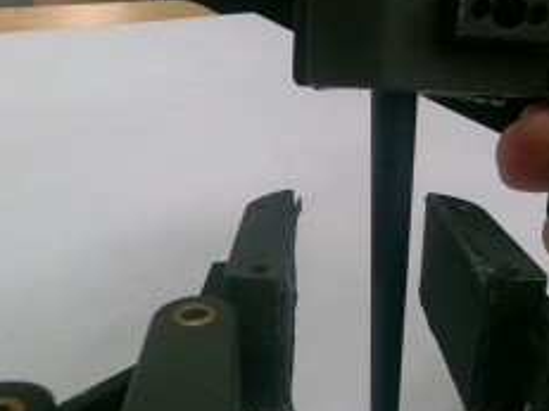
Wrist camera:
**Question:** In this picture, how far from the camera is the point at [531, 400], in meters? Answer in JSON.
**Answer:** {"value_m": 0.072}

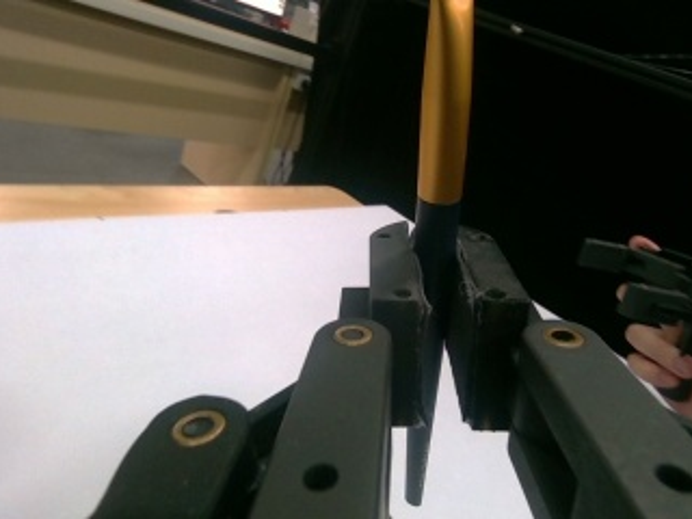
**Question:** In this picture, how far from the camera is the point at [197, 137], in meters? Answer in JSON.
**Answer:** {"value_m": 1.765}

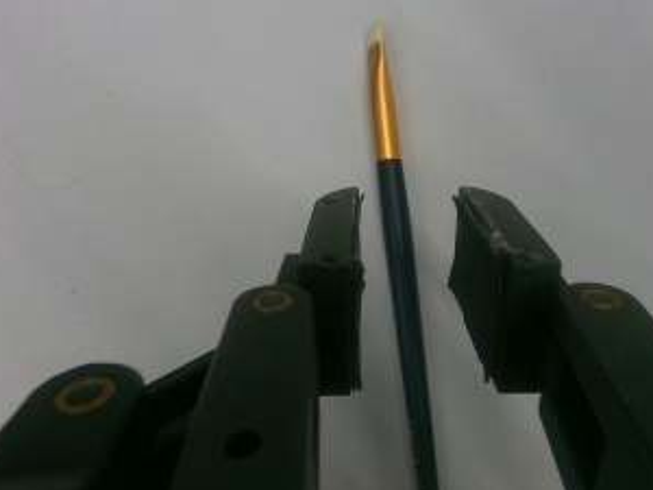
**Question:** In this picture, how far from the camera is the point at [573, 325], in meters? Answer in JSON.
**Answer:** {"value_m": 0.067}

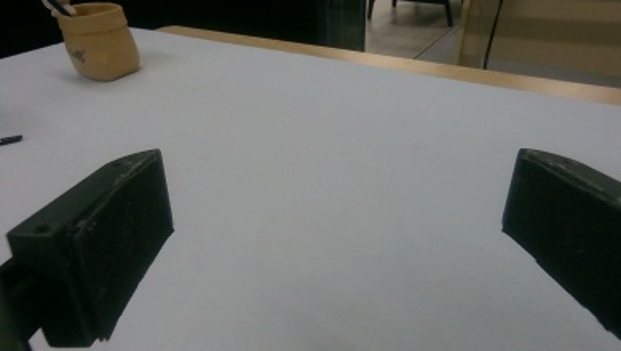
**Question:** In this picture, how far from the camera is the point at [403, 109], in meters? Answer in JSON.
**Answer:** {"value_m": 0.329}

